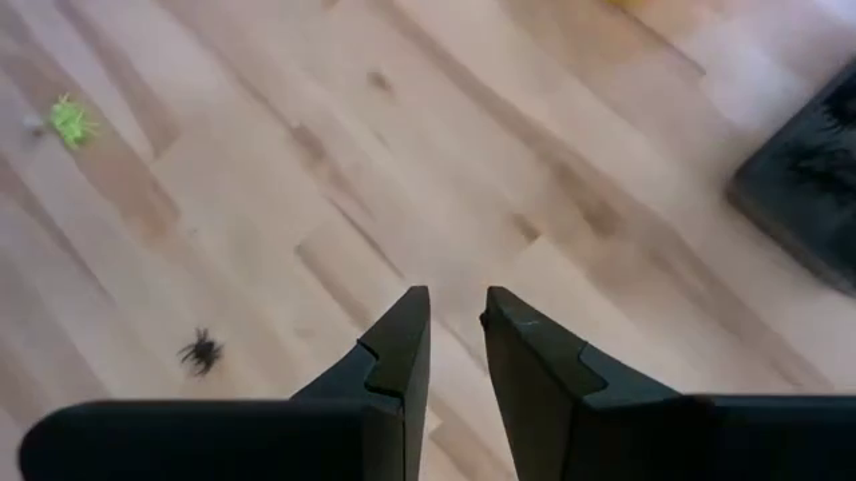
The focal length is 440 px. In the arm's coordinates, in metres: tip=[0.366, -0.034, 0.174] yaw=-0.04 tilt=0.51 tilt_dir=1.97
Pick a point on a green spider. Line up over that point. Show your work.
Green spider: at (72, 126)
Spot straight below the gripper: (505, 295)
Gap right in the picture ≈ -0.339 m
Gap up in the picture ≈ 0.132 m
Picture right, in the arm's axes = (cos(yaw), sin(yaw)) = (cos(-0.04), sin(-0.04)) = (0.999, -0.040)
Picture up, in the arm's axes = (-sin(yaw), cos(yaw)) = (0.040, 0.999)
Move = gap right × picture right + gap up × picture up = -0.339 × (0.999, -0.040) + 0.132 × (0.040, 0.999) = (-0.333, 0.145) m
Target = tip + move = (0.366, -0.034) + (-0.333, 0.145) = (0.033, 0.111) m
Length of the move = √((-0.333)² + 0.145²) = 0.363 m
Lined up to begin with (within 0.02 m)? 0.363 ≥ 0.02, so no
